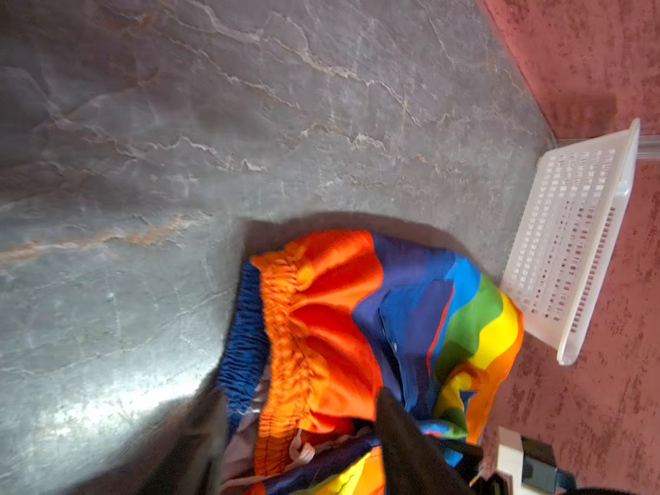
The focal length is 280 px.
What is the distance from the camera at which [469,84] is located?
0.31 meters

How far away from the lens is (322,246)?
0.18 meters

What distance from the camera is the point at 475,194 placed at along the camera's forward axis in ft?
1.25

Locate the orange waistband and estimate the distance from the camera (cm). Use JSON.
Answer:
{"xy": [285, 342], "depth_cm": 16.3}

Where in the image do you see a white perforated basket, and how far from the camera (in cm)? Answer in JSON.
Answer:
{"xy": [568, 240], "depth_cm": 44.7}

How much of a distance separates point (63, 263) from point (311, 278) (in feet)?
0.40

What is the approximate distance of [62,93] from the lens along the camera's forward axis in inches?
3.84

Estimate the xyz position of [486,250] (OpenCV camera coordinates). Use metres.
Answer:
(0.235, 0.004, 0.452)

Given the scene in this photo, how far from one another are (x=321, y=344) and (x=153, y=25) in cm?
17.7

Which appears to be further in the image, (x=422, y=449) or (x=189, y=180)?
(x=189, y=180)

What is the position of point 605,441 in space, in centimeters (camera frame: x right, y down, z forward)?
(54.0, 35.9, 61.3)

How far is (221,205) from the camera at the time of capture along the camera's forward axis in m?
0.15

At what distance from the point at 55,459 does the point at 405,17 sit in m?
0.34

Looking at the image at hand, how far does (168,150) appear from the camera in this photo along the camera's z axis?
0.13 meters

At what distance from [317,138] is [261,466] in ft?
0.65

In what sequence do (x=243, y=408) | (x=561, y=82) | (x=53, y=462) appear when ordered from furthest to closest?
1. (x=561, y=82)
2. (x=243, y=408)
3. (x=53, y=462)

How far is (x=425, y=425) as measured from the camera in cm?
31.7

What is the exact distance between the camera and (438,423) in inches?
13.17

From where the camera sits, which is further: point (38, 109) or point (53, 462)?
point (53, 462)
